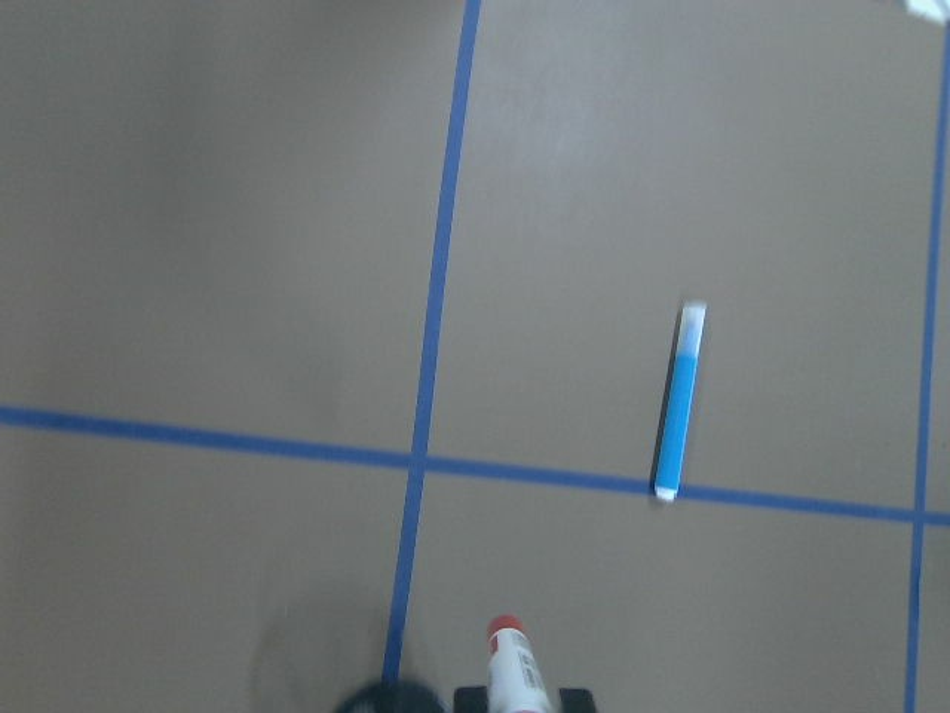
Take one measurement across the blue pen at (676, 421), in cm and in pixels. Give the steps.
True span ≈ 15.0 cm
Endpoints: (664, 499), (695, 302)
Span in the image = √((695 − 664)² + (499 − 302)²) = 199 px
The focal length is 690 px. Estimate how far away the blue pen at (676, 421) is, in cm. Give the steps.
Distance from the camera = focal length × true span ÷ span in the image = 690 × 15.0 ÷ 199 = 52.0 cm
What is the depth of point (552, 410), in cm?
46.6
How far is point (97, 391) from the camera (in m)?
0.393
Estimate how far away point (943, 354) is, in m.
0.576
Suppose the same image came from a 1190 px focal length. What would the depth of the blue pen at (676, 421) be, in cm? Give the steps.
Distance from the camera = focal length × true span ÷ span in the image = 1190 × 15.0 ÷ 199 = 89.7 cm
